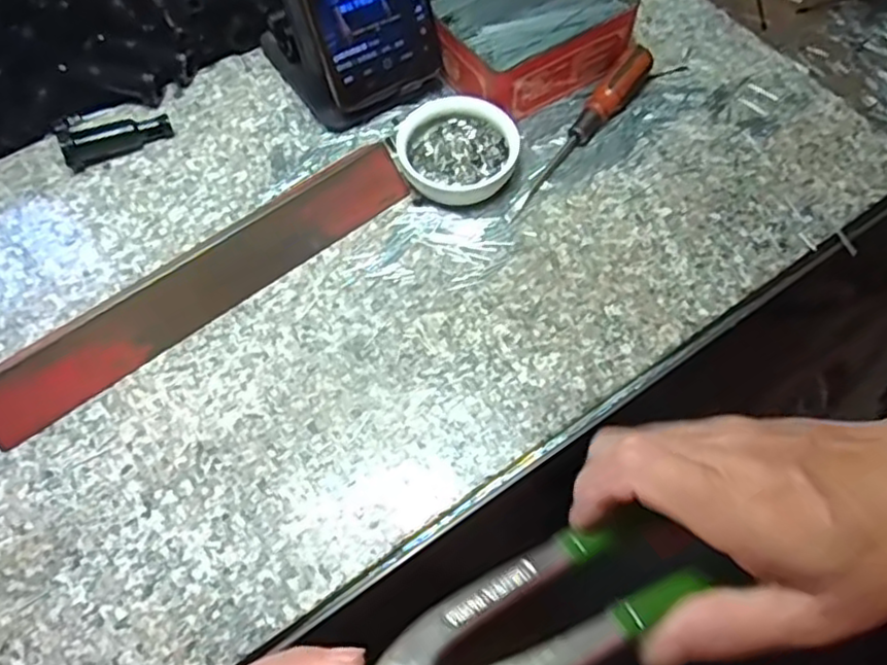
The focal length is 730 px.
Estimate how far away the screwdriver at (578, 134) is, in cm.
45.8
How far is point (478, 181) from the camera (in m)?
0.43
